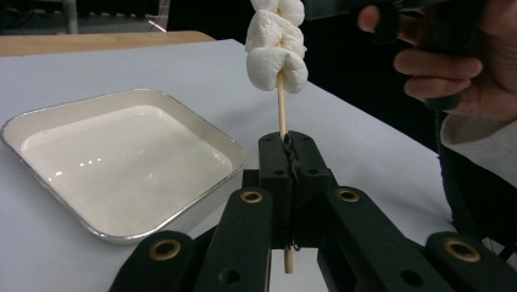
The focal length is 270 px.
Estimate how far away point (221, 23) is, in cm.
118.3
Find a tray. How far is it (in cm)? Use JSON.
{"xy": [128, 157], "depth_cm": 23.3}
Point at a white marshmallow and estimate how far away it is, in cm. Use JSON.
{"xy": [270, 60], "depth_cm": 9.8}
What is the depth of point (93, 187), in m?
0.199
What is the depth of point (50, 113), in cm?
22.4
